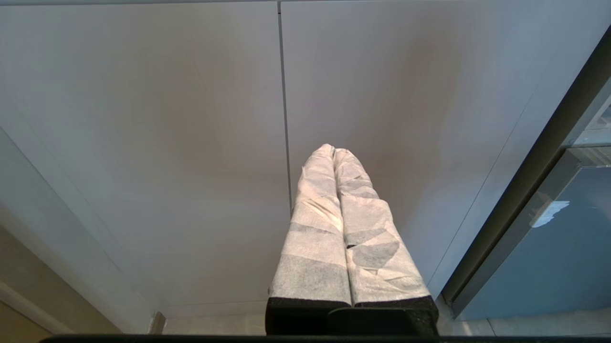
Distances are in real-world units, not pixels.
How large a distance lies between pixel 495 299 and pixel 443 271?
0.20m

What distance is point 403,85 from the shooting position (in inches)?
20.78

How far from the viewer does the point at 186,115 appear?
539 mm

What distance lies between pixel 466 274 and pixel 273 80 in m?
0.89

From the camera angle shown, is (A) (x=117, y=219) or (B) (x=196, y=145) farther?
(A) (x=117, y=219)

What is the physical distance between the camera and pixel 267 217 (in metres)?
0.75

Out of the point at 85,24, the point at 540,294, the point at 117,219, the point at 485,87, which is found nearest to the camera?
the point at 85,24

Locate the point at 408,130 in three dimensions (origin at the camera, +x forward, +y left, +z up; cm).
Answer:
(59.8, -19.7, 8.5)

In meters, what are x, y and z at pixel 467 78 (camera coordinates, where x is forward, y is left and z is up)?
(0.529, -0.275, 0.164)

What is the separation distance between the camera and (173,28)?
441mm

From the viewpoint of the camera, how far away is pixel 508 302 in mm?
1039

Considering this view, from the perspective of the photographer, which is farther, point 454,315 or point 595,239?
point 454,315

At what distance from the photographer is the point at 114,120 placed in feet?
1.76

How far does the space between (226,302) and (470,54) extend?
38.86 inches

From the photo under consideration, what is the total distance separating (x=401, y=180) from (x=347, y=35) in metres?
0.35

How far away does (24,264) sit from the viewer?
575 mm

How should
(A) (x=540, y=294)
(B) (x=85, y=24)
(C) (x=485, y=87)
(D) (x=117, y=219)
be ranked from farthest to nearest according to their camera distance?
(A) (x=540, y=294) → (D) (x=117, y=219) → (C) (x=485, y=87) → (B) (x=85, y=24)

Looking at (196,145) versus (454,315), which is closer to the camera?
(196,145)

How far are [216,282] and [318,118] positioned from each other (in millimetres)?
643

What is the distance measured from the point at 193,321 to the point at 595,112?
50.06 inches

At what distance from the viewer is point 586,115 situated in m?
0.58

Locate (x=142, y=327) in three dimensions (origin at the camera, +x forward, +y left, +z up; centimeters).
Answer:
(98.2, 51.2, -48.2)

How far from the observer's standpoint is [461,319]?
1123 mm
